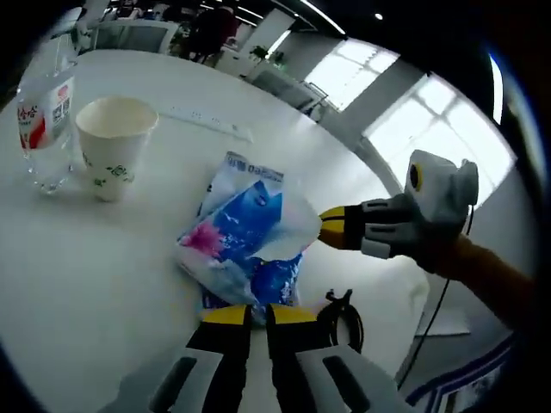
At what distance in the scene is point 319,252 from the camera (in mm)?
259

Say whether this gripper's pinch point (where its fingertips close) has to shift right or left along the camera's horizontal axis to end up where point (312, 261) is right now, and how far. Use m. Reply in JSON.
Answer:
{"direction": "right", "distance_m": 0.063}

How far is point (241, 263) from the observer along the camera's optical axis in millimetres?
123

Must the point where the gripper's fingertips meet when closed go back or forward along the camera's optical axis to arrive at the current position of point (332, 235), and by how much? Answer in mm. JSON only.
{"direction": "forward", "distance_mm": 58}

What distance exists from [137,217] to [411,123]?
10.087 ft

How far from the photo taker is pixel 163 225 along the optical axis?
0.160m

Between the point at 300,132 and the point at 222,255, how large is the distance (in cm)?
46.6

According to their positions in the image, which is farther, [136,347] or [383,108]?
[383,108]

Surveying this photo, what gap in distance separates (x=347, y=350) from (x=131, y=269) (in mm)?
165

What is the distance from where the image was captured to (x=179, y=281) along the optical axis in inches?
5.60

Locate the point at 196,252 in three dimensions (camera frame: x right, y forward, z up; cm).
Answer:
(-5.2, 12.4, -2.5)

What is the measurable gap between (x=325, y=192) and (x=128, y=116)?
35.5 centimetres

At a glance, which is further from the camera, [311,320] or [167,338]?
[167,338]

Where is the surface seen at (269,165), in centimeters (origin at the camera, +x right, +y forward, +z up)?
(0.3, 30.6, 9.0)

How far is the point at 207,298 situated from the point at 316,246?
175 millimetres

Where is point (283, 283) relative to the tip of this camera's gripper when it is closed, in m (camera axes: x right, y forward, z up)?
(0.014, 0.006, 0.002)

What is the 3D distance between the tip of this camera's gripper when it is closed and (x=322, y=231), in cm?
9.5

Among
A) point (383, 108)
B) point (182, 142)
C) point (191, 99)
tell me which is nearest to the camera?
point (182, 142)

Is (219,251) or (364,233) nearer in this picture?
(219,251)

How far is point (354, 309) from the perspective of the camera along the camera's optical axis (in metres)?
0.228

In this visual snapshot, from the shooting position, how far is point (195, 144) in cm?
23.9

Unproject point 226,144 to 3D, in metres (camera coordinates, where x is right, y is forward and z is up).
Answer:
(-0.067, 0.274, 0.118)

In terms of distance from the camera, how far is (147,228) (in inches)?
5.86

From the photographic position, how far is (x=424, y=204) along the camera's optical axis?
12.5 centimetres

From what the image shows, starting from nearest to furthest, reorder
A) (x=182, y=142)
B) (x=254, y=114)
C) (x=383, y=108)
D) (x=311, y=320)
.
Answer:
(x=311, y=320) < (x=182, y=142) < (x=254, y=114) < (x=383, y=108)

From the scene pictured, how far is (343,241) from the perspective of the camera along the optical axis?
0.584 feet

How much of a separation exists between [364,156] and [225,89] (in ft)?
7.529
